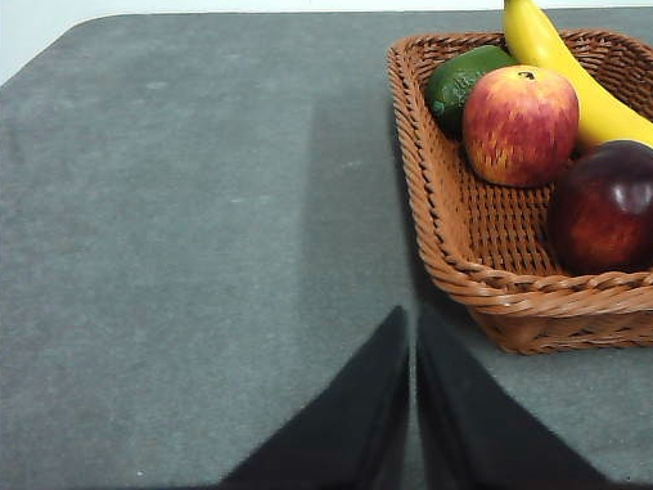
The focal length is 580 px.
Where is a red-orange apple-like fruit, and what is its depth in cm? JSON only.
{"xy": [522, 107], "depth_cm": 32.8}
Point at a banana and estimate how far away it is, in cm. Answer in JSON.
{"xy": [607, 120], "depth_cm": 36.1}
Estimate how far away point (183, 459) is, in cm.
22.3
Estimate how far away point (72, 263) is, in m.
0.315
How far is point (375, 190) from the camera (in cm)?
38.1
